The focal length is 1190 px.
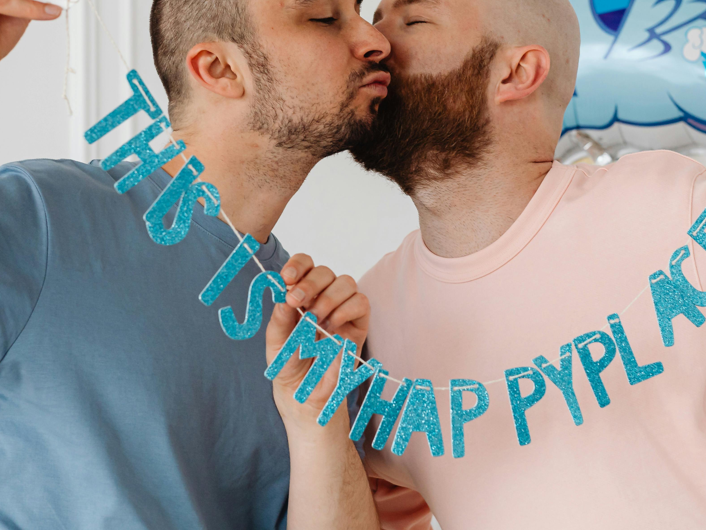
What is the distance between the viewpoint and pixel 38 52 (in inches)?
101

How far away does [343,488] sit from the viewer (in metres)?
1.31

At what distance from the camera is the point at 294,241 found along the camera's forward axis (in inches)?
110

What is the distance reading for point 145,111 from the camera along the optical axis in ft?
4.12

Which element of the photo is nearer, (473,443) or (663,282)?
(663,282)

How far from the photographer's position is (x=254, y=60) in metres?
1.34

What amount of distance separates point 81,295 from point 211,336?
150 mm

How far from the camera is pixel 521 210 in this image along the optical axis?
1422 millimetres

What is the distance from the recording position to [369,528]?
1389 millimetres

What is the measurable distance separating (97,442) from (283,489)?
251 millimetres

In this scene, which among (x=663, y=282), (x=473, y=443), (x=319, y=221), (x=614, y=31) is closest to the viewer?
(x=663, y=282)

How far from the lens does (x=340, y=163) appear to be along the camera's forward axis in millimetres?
2824

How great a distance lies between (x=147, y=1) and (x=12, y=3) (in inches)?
65.3

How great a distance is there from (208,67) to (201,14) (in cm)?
7

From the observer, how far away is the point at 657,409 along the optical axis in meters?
1.32

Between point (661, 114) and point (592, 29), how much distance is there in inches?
8.2

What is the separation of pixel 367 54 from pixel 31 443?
56 cm

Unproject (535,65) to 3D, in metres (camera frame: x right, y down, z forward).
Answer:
(0.22, -0.25, 1.45)

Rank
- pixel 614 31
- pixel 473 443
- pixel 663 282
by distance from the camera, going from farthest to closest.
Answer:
pixel 614 31
pixel 473 443
pixel 663 282

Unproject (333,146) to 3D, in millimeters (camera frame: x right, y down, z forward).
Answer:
(-22, -135, 1355)

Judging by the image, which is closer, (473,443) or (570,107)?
(473,443)

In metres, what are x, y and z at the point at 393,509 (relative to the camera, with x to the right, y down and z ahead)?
(0.05, 0.31, 1.57)

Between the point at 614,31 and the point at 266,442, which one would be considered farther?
the point at 614,31
